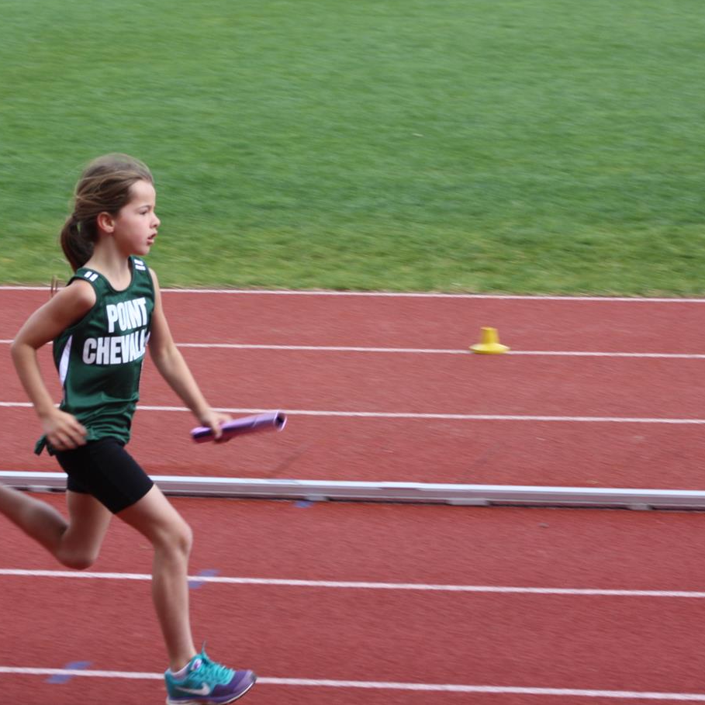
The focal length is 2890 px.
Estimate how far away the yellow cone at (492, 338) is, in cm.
1610.9
